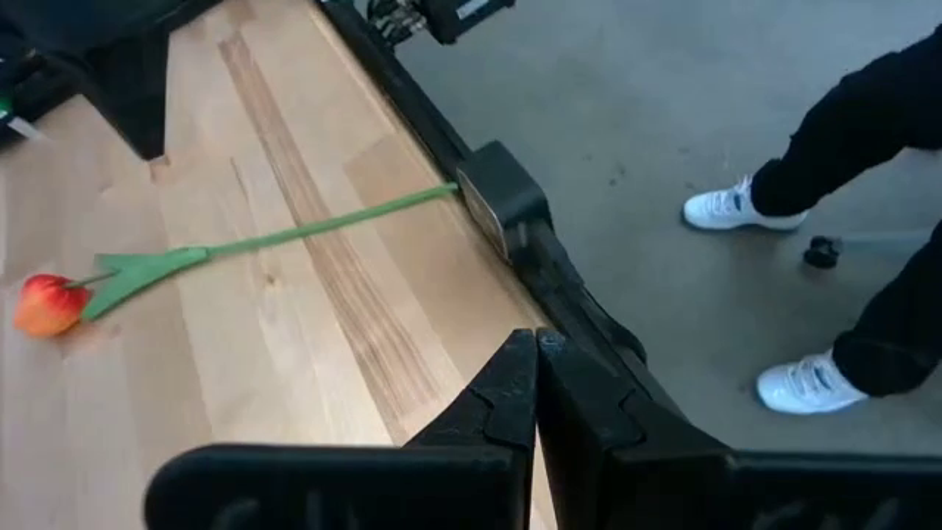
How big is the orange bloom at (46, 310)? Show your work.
True size ≈ 4.4 cm
Edges: (34, 336), (63, 277)
Size in pixels = √((63 − 34)² + (336 − 277)²) = 66 px
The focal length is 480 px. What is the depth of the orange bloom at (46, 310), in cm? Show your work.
Depth = focal length × true size / size in pixels = 480 × 4.4 / 66 = 32.0 cm
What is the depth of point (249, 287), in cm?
31.1
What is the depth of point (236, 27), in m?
0.454
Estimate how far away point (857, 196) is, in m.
1.091
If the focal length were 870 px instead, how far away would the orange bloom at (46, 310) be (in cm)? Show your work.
Depth = focal length × true size / size in pixels = 870 × 4.4 / 66 = 58.0 cm
